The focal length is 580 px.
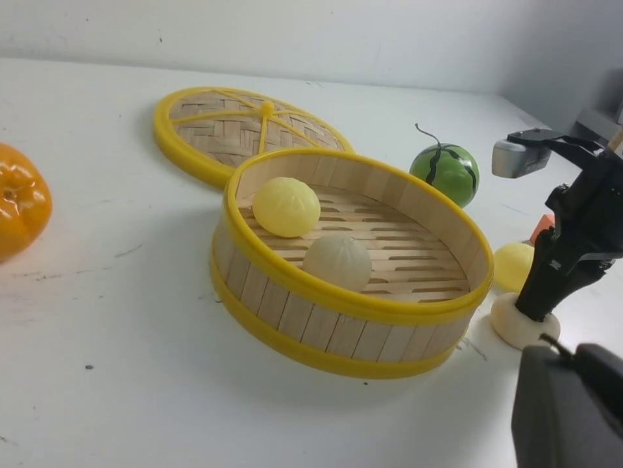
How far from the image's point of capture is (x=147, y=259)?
448 millimetres

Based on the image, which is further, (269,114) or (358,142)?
(358,142)

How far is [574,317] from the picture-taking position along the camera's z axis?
1.796 feet

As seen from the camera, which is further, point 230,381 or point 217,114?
point 217,114

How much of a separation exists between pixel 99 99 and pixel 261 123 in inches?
7.15

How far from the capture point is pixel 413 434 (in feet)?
1.235

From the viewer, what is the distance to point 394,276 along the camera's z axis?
1.505ft

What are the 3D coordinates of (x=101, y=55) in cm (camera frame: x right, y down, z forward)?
(-25.1, -21.3, 72.1)

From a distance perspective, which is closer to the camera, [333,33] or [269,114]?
[269,114]

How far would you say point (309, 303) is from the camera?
37.8 cm

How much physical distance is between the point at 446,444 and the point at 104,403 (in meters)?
0.213

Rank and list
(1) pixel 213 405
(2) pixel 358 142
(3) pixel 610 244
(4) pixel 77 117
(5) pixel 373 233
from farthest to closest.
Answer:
(2) pixel 358 142 > (4) pixel 77 117 > (5) pixel 373 233 > (3) pixel 610 244 > (1) pixel 213 405

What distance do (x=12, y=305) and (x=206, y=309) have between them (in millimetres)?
121

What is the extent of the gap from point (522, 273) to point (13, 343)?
1.350ft

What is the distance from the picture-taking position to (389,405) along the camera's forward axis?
391 millimetres

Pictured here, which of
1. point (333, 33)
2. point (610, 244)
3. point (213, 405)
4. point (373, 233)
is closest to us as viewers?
point (213, 405)

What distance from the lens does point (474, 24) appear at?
0.978 metres

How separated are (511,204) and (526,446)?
65.5 cm

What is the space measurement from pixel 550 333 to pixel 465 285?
83 millimetres

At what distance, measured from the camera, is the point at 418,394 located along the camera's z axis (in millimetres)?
408

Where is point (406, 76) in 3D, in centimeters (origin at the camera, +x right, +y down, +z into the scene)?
(16.0, -26.4, 98.1)

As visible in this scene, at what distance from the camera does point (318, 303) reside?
37.6 centimetres

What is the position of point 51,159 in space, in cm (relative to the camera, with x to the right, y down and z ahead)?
(-22.5, -6.4, 52.3)
